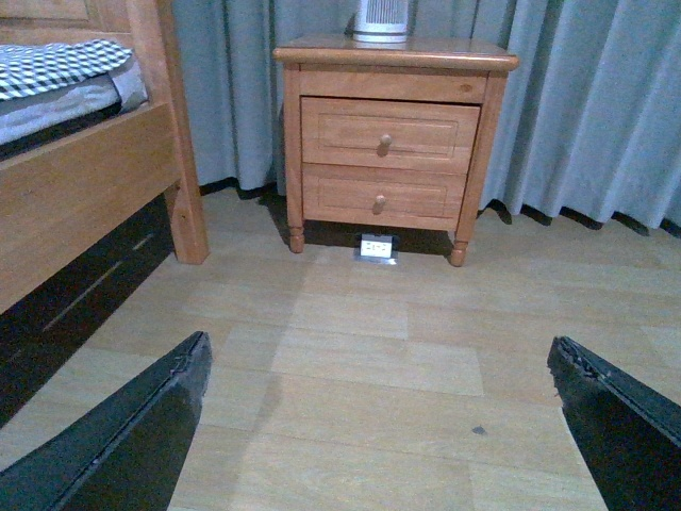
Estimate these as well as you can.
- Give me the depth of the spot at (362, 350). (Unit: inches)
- 32 in
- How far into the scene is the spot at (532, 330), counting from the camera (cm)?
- 89 cm
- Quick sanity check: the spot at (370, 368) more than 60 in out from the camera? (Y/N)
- N
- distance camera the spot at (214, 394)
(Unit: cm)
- 72 cm
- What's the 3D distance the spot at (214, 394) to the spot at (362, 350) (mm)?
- 282 mm
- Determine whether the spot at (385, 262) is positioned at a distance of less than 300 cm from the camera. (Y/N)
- Y
